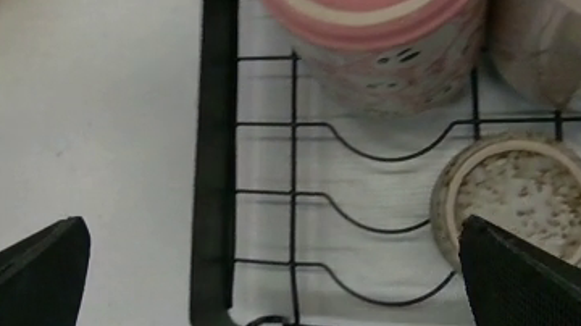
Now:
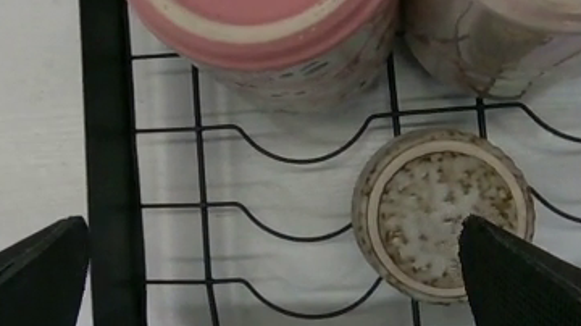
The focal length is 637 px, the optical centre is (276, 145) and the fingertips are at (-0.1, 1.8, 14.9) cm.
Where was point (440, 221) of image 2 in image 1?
[514, 214]
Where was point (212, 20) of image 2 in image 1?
[324, 6]
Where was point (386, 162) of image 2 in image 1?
[466, 156]
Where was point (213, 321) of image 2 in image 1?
[293, 301]
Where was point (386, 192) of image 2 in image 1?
[464, 184]
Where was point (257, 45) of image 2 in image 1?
[360, 28]
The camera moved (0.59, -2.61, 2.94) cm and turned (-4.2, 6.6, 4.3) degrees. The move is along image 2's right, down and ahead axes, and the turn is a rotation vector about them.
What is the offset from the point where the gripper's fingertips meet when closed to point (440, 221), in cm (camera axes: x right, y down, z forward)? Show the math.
Same point in image 1: (514, 214)
Lens distortion: small
Corrected for the turn = (514, 214) rotated by (4.2, -6.6, -4.3) degrees = (435, 151)
Parallax in y = 151 - 221 = -70 px
Pixels from centre = 151 - 145 = 6 px
Depth = (focal length * move down - pixels from centre * move ahead) / parallax = (637 * (-2.61) - 6 * 2.94) / (-70) = (-1662.57 - 17.64) / (-70) = -1680.21 / (-70) = 24.0 cm
Right of the camera = (x - centre x) * depth / focal length = (440 - 276) * 24.0 / 637 = 6.2 cm
Down from the camera = (y - centre y) * depth / focal length = (221 - 145) * 24.0 / 637 = 2.9 cm
From the fingertips = (right, down, depth) - fingertips = (6.2, 2.9, 24.0) - (-0.1, 1.8, 14.9) = (6.3, 1.1, 9.1) cm
Between the fingers? no
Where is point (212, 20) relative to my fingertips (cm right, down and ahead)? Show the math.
Same point in image 1: (324, 6)
Lens distortion: small
Corrected for the turn = (324, 6) rotated by (4.2, -6.6, -4.3) degrees = (238, -44)
Parallax in y = -44 - 20 = -64 px
Pixels from centre = -44 - 145 = -189 px
Depth = (focal length * move down - pixels from centre * move ahead) / parallax = (637 * (-2.61) - (-189) * 2.94) / (-64) = (-1662.57 - (-555.66)) / (-64) = -1106.91 / (-64) = 17.3 cm
Right of the camera = (x - centre x) * depth / focal length = (212 - 276) * 17.3 / 637 = -1.7 cm
Down from the camera = (y - centre y) * depth / focal length = (20 - 145) * 17.3 / 637 = -3.4 cm
From the fingertips = (right, down, depth) - fingertips = (-1.7, -3.4, 17.3) - (-0.1, 1.8, 14.9) = (-1.6, -5.2, 2.4) cm
Between the fingers? no
